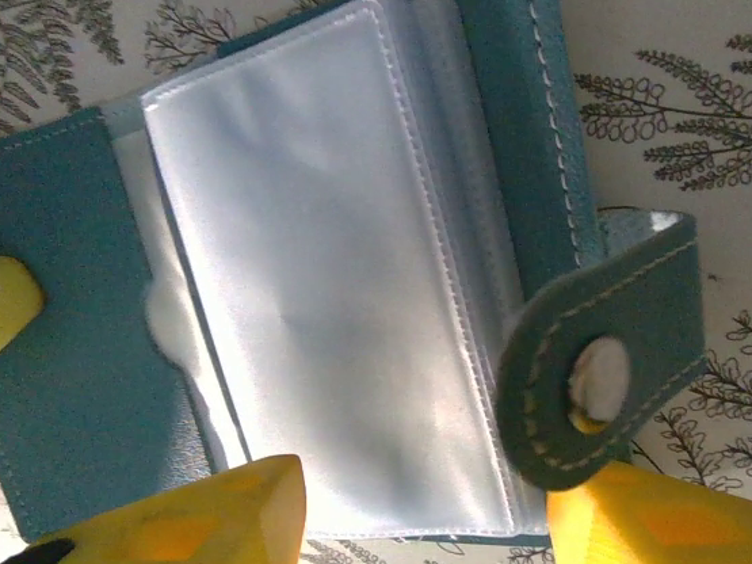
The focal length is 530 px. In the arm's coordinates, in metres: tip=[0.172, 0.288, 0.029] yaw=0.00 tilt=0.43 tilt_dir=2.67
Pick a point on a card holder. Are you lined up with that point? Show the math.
Card holder: pixel (65, 400)
Going straight down, the gripper lands at: (436, 465)
Offset right in the picture: about -0.105 m
Offset up in the picture: about -0.006 m (measured in the arm's xy plane; from this camera angle, the point appears above the landing spot)
Picture right, in the arm's axes = (cos(yaw), sin(yaw)) = (cos(0.00), sin(0.00)) = (1.000, 0.000)
Picture up, in the arm's axes = (-sin(yaw), cos(yaw)) = (0.000, 1.000)
Move = offset right * picture right + offset up * picture up = -0.105 * (1.000, 0.000) + (-0.006) * (0.000, 1.000) = (-0.105, -0.006) m
Goal = tip + move = (0.172, 0.288) + (-0.105, -0.006) = (0.067, 0.282) m
Length of the move = sqrt((-0.105)^2 + (-0.006)^2) = 0.105 m
Lined up (within 0.02 m)? 0.105 >= 0.02, so no
